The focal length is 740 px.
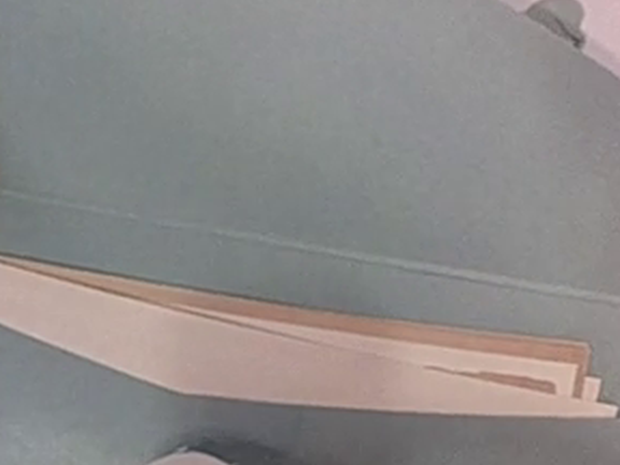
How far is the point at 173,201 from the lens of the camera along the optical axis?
0.124 m

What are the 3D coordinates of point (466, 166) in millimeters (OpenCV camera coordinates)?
(27, -11, 123)

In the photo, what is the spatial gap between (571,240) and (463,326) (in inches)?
0.93

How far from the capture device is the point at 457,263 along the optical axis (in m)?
0.122

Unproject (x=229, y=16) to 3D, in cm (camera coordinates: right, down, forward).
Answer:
(-1.4, -3.9, 12.7)

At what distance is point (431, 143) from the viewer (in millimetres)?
123

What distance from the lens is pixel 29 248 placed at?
0.409 ft

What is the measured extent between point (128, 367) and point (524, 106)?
0.082 m

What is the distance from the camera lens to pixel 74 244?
0.124 meters

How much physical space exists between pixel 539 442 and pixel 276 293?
0.170ft

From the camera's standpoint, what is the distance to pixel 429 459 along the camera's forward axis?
0.390ft

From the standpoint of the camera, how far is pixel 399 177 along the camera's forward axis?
123mm

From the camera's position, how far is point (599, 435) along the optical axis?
118mm

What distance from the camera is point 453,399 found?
0.120 m

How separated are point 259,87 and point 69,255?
1.75 inches

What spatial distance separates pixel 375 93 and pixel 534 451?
0.067 meters

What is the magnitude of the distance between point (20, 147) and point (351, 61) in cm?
6.2

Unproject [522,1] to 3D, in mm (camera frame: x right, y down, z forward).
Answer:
(39, -41, 125)
